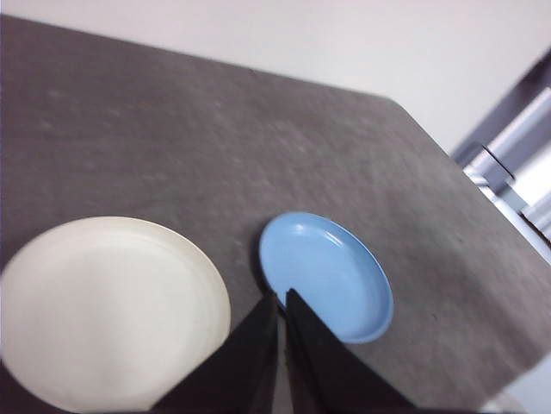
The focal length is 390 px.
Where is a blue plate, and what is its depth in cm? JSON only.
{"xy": [312, 256], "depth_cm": 55.2}
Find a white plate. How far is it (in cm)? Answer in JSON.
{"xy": [115, 305], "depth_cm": 38.2}
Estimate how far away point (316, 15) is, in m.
0.87
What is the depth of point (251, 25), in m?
0.82
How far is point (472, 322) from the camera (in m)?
0.63
